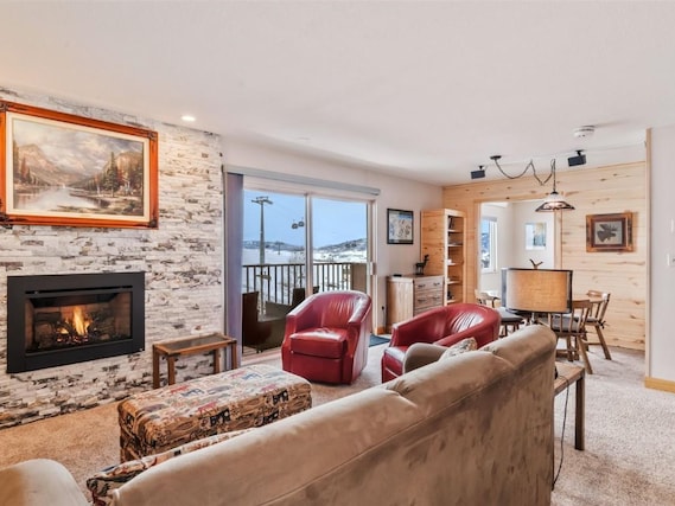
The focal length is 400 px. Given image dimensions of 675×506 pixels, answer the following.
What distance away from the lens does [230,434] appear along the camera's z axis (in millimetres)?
1081

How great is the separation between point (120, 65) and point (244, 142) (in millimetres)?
1802

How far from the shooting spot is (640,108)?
3086 millimetres

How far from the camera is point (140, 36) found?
6.86ft

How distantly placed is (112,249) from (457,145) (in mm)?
3485

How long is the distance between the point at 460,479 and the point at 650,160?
3.78 meters

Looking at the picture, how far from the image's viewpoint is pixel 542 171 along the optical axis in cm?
554

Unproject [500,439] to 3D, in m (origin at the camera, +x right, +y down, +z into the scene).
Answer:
(0.58, 0.66, 1.40)

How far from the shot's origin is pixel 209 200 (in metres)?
3.89

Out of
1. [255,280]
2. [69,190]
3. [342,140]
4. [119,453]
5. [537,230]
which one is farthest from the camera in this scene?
[537,230]

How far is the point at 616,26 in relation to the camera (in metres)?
1.95

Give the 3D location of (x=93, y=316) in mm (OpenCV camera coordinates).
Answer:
(-2012, 528, 3286)

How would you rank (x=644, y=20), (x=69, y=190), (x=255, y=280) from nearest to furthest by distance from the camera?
(x=644, y=20), (x=69, y=190), (x=255, y=280)

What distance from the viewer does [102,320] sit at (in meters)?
3.32

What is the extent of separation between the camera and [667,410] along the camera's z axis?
121 inches

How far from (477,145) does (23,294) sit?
426 cm

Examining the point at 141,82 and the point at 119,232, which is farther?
the point at 119,232

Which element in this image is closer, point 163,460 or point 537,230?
point 163,460

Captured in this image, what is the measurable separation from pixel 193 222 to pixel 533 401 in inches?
125

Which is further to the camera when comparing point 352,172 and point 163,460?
point 352,172

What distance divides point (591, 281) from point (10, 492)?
244 inches

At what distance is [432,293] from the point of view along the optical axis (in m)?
6.02

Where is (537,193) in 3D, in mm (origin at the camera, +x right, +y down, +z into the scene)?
(2979, -881, 5851)
